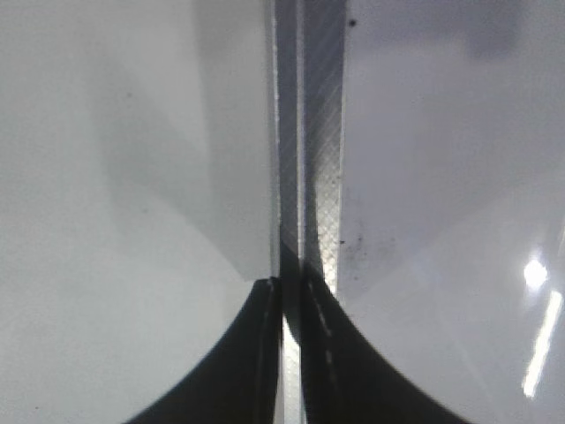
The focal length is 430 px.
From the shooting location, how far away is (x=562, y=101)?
4.29 inches

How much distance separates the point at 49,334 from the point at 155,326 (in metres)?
0.030

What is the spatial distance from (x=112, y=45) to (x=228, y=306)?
80mm

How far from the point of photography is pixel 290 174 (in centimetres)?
10.4

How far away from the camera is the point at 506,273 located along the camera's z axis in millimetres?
127

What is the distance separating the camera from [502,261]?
0.125 meters

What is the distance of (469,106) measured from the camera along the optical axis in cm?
10.3

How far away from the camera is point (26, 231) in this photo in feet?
0.376

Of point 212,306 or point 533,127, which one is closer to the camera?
point 533,127

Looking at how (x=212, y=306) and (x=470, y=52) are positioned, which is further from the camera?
(x=212, y=306)

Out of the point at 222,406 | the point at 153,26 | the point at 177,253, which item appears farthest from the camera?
the point at 177,253

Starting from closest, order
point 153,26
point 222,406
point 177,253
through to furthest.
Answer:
1. point 222,406
2. point 153,26
3. point 177,253

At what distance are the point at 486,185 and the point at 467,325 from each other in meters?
0.048

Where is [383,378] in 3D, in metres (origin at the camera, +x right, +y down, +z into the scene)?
(0.017, 0.030, 0.073)

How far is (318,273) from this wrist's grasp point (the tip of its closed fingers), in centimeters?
1.7

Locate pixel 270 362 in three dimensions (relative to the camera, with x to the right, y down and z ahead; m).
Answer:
(-0.002, 0.033, 0.087)

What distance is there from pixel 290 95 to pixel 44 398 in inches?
4.88

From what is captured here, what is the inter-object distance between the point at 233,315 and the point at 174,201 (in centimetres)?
4.3

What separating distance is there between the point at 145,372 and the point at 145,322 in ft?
0.067

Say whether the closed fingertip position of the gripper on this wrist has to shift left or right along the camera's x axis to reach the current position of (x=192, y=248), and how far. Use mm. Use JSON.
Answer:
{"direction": "left", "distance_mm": 29}

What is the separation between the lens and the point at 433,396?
0.151 m

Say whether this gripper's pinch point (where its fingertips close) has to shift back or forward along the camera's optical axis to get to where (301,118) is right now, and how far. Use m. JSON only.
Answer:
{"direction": "back", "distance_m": 0.022}

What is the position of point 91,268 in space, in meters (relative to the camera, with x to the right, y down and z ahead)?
(-0.053, 0.020, 0.122)

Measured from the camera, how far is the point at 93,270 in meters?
0.123

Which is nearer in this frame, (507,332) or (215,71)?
(215,71)

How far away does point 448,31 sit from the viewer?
0.095m

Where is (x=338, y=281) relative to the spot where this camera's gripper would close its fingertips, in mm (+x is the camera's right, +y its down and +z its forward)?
(13, -12, 3)
